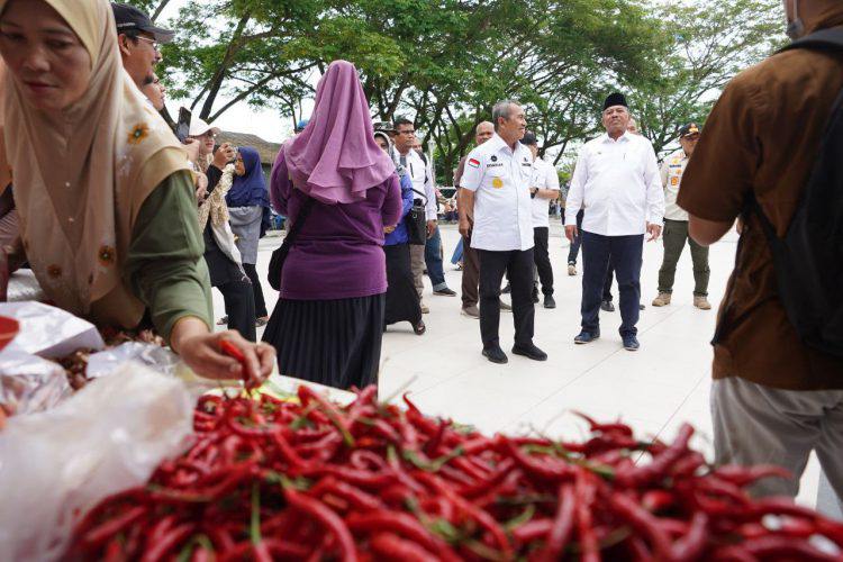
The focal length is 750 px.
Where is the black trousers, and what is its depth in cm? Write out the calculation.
Pixel: (623, 271)
Edge pixels: (612, 236), (621, 334)
Apparent size = √((621 - 612)² + (334 - 236)²) = 98 px
Real size ≈ 58.7 cm
Distance = focal length · real size / apparent size = 750 · 58.7 / 98 = 449.2 cm
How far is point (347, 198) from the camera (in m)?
3.059
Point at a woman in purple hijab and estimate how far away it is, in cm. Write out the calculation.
Pixel: (333, 238)
Edge pixels: (328, 384), (342, 61)
Apparent size = √((342 - 328)² + (384 - 61)²) = 323 px
Real size ≈ 134.3 cm
Distance = focal length · real size / apparent size = 750 · 134.3 / 323 = 311.8 cm
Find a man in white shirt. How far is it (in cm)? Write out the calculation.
Pixel: (501, 229)
Edge pixels: (497, 103), (508, 360)
Apparent size = √((508 - 497)² + (360 - 103)²) = 257 px
Real size ≈ 145.4 cm
Distance = focal length · real size / apparent size = 750 · 145.4 / 257 = 424.3 cm
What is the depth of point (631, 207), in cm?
440.3
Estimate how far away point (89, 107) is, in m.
1.979
